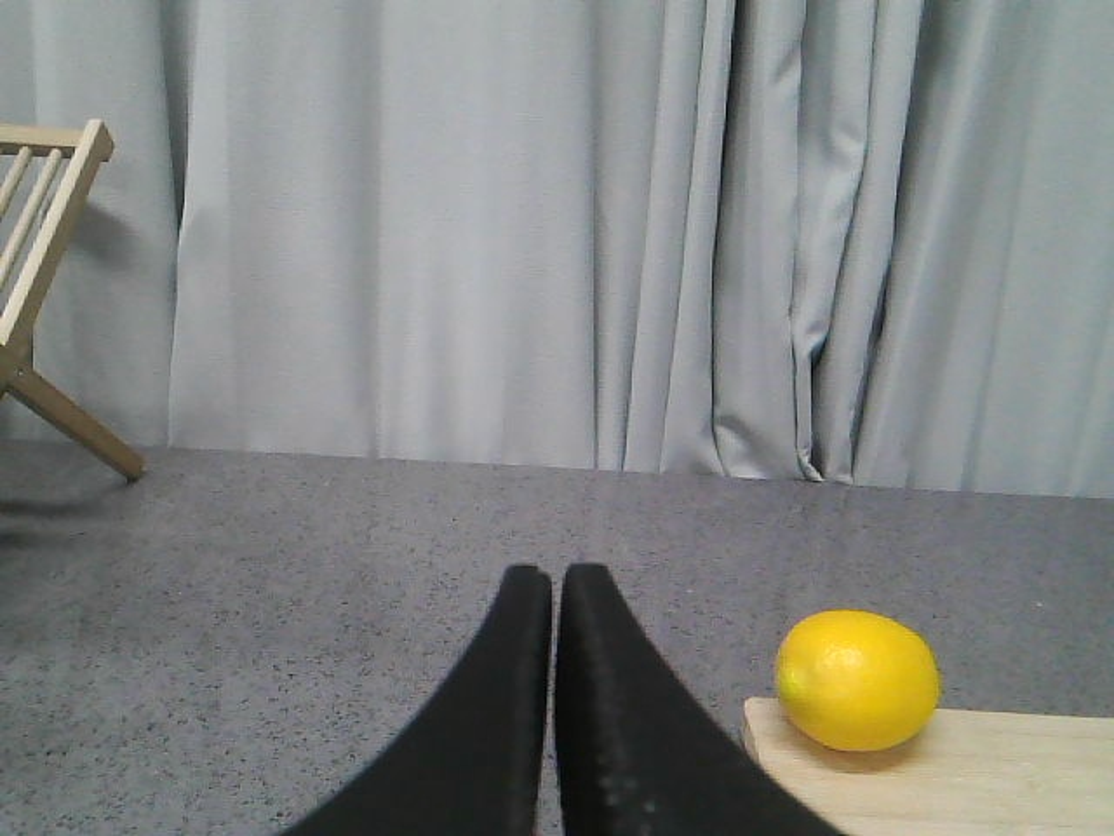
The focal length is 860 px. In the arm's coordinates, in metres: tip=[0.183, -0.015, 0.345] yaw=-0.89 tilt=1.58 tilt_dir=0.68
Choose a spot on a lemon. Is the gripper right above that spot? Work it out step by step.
Lemon: pixel (857, 671)
Where the gripper would land: below the picture
Gap right in the picture ≈ 0.154 m
Gap up in the picture ≈ 0.229 m
Picture right, in the arm's axes = (cos(yaw), sin(yaw)) = (cos(-0.89), sin(-0.89)) = (0.629, -0.777)
Picture up, in the arm's axes = (-sin(yaw), cos(yaw)) = (0.777, 0.629)
Move = gap right × picture right + gap up × picture up = 0.154 × (0.629, -0.777) + 0.229 × (0.777, 0.629) = (0.275, 0.024) m
Goal = tip + move = (0.183, -0.015) + (0.275, 0.024) = (0.458, 0.009) m
Distance to move = √(0.275² + 0.024²) = 0.276 m
Lined up (within 0.02 m)? 0.276 ≥ 0.02, so no
